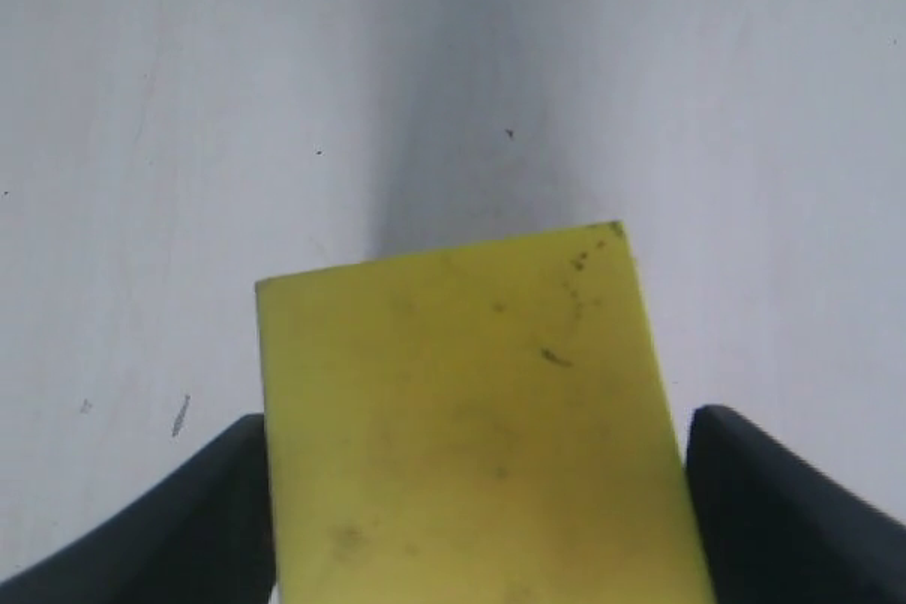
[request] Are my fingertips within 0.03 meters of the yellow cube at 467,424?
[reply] yes
